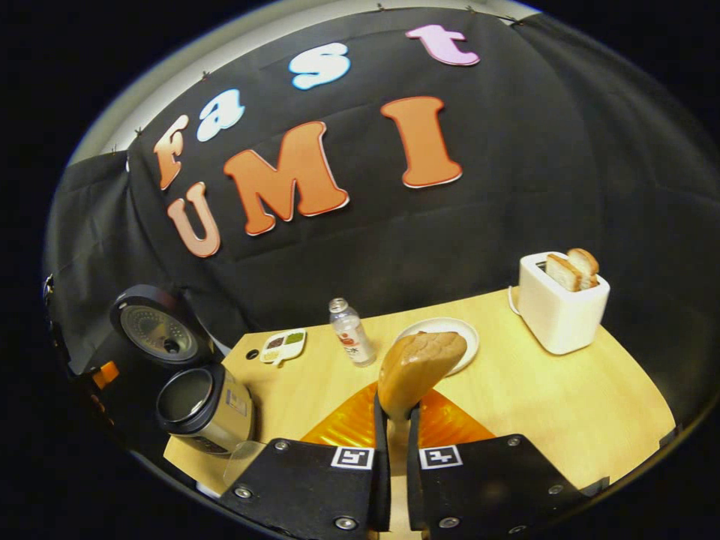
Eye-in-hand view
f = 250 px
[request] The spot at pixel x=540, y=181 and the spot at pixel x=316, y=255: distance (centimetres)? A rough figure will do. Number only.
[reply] 73
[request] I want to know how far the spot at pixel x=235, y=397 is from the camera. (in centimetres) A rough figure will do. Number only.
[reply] 40
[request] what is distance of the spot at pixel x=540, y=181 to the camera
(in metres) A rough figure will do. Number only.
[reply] 0.50
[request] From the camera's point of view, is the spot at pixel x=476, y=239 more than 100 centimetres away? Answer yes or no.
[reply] No
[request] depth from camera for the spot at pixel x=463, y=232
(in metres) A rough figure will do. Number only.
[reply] 0.62
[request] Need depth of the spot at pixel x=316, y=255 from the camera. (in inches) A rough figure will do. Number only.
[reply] 30
